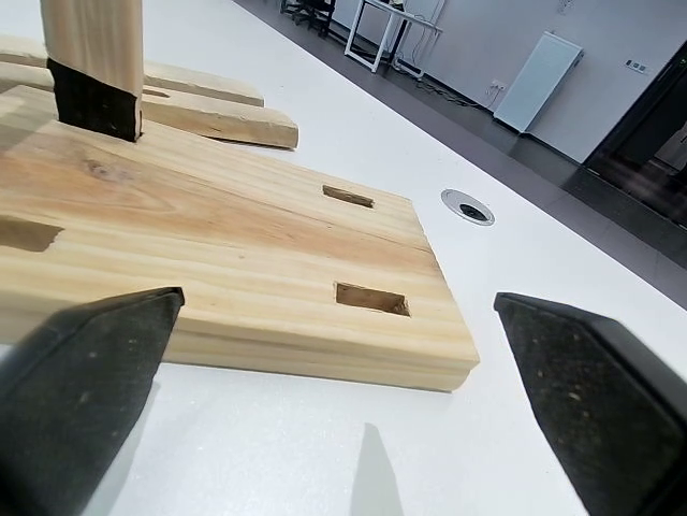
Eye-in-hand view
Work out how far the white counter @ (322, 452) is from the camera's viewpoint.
It's 11.2 cm away.

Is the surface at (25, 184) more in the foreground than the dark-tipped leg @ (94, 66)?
Yes.

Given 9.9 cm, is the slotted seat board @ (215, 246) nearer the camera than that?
No.

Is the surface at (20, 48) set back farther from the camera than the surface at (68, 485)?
Yes.

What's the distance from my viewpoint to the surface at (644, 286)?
About 34.4 cm from the camera.

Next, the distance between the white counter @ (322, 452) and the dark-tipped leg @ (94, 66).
Best guess: 18.6 cm.

